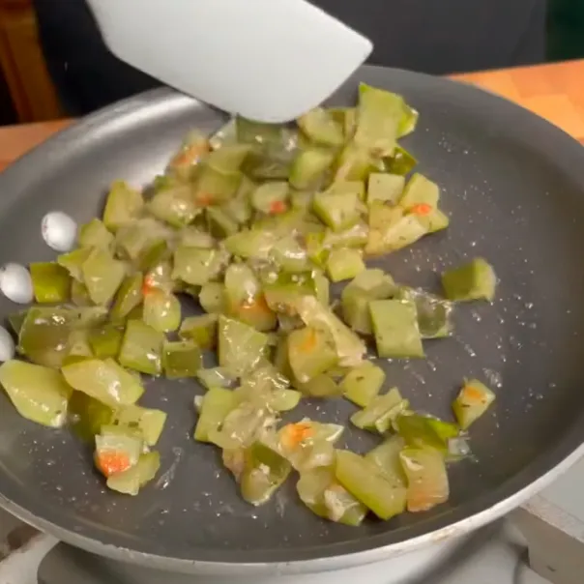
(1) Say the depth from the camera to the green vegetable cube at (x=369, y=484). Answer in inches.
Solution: 18.9 inches
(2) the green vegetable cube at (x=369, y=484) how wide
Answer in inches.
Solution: 0.5 inches
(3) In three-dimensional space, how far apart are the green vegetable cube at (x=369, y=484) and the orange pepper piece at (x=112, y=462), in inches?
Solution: 3.8 inches
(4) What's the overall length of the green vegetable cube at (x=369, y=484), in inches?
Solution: 1.2 inches
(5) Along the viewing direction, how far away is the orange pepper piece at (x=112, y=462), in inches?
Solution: 19.6 inches
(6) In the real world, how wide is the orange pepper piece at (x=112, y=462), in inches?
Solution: 0.5 inches
